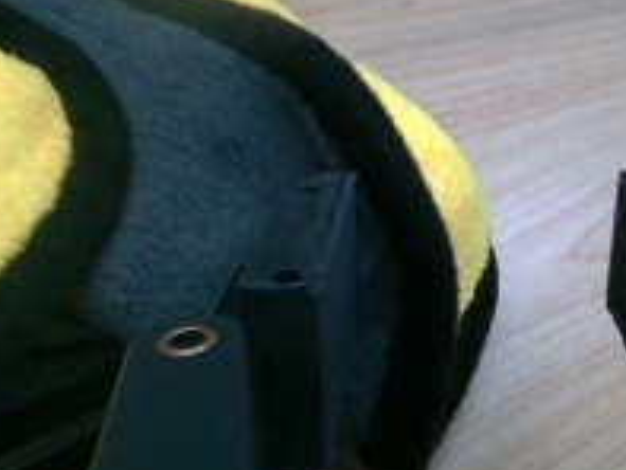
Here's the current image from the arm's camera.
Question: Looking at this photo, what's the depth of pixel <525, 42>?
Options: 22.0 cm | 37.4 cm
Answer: 22.0 cm

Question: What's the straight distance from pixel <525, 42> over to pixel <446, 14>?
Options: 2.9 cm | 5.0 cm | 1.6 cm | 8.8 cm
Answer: 2.9 cm

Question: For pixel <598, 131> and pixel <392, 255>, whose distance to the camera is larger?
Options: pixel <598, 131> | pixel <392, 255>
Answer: pixel <598, 131>

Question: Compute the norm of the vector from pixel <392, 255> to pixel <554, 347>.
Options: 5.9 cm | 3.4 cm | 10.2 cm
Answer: 5.9 cm

